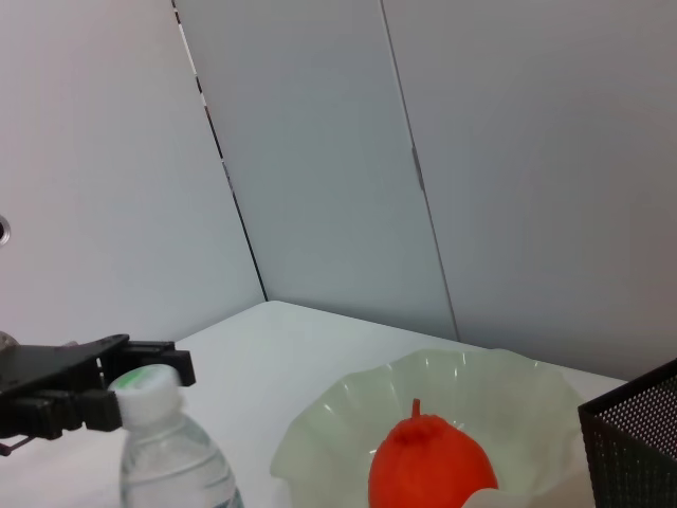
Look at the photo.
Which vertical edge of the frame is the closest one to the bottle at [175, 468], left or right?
left
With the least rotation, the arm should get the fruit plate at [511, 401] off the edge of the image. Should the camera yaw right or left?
left
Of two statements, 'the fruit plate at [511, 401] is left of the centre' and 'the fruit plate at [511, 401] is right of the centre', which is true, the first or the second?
the second
